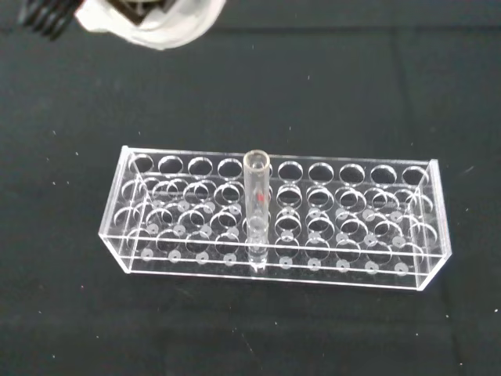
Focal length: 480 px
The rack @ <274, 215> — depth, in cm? 40.6 centimeters.
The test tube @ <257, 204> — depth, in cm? 31.9 centimeters.
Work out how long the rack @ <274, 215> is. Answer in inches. 9.8 inches.
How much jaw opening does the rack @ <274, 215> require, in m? 0.104 meters.
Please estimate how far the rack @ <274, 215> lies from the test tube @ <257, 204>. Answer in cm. 8.8 centimeters.
